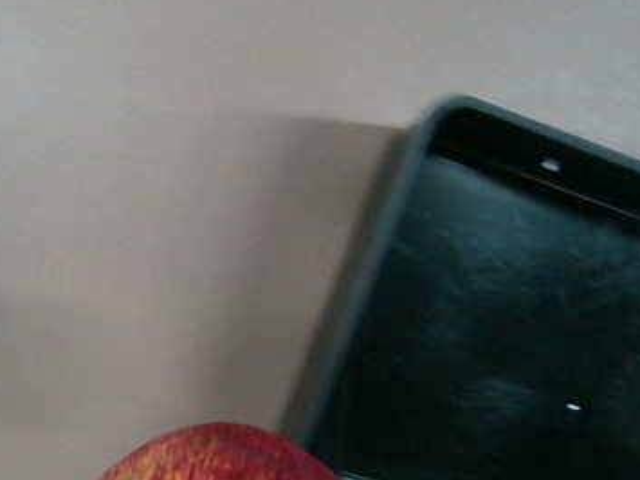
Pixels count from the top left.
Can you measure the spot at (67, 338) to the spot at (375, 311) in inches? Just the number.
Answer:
6.6
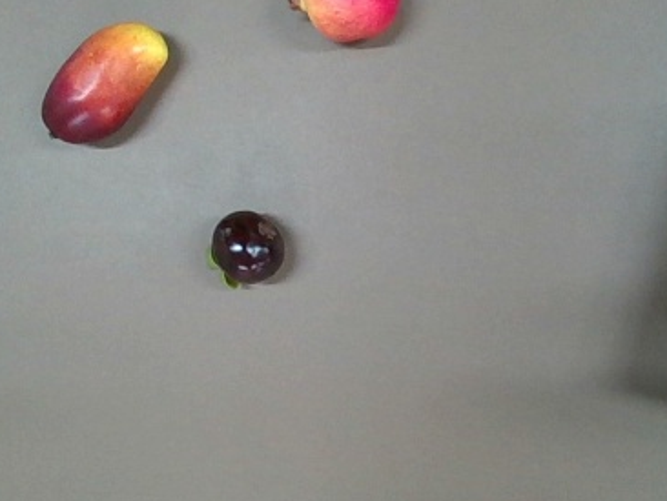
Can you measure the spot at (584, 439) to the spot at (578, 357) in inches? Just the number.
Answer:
2.8
